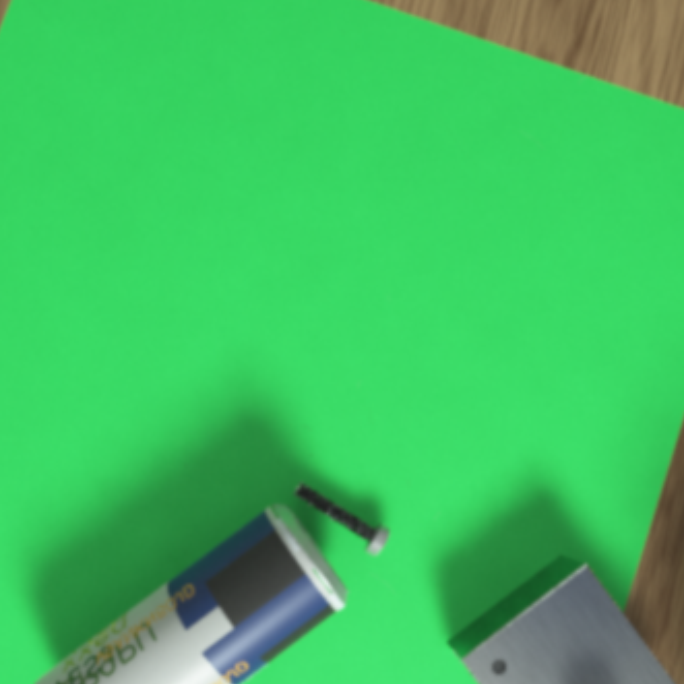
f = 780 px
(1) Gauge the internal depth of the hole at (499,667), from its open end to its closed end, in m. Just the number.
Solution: 0.005
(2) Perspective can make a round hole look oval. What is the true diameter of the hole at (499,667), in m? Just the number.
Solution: 0.007
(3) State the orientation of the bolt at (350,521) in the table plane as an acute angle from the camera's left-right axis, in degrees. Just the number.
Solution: 32
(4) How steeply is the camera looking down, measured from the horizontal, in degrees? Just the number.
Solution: 81
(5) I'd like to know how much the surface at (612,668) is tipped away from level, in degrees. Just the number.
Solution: 0
